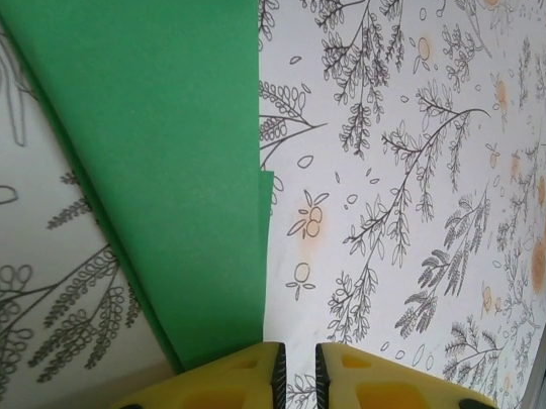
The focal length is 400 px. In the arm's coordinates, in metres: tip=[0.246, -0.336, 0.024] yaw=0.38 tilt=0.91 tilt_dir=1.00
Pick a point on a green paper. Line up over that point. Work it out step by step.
Green paper: pixel (141, 61)
Where the gripper would land: (271, 350)
Gap right in the picture: about -0.038 m
Gap up in the picture: about 0.062 m
Picture right, in the arm's axes = (cos(yaw), sin(yaw)) = (cos(0.38), sin(0.38)) = (0.929, 0.371)
Picture up, in the arm's axes = (-sin(yaw), cos(yaw)) = (-0.371, 0.929)
Move = gap right * picture right + gap up * picture up = -0.038 * (0.929, 0.371) + 0.062 * (-0.371, 0.929) = (-0.058, 0.044) m
Target = tip + move = (0.246, -0.336) + (-0.058, 0.044) = (0.188, -0.292) m
Length of the move = sqrt((-0.058)^2 + 0.044^2) = 0.073 m
Lined up before the move (within 0.02 m)? 0.073 >= 0.02, so no
